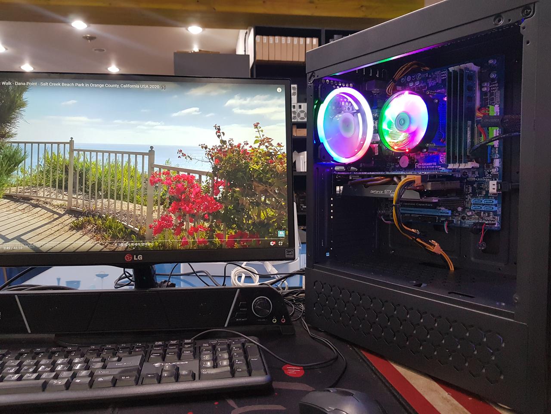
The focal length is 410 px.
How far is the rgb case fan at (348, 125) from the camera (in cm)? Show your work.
Edges: (345, 86), (345, 164)
True span ≈ 12.8 cm
Span in the image = 164 - 86 = 78 px
Depth = focal length × true span / span in the image = 410 × 12.8 / 78 = 67.3 cm
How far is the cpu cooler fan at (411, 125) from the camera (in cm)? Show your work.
Edges: (407, 90), (407, 152)
True span ≈ 9.9 cm
Span in the image = 152 - 90 = 62 px
Depth = focal length × true span / span in the image = 410 × 9.9 / 62 = 65.5 cm
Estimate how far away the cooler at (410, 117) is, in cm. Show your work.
Edges: (406, 90), (406, 153)
True span ≈ 9.9 cm
Span in the image = 153 - 90 = 63 px
Depth = focal length × true span / span in the image = 410 × 9.9 / 63 = 64.4 cm
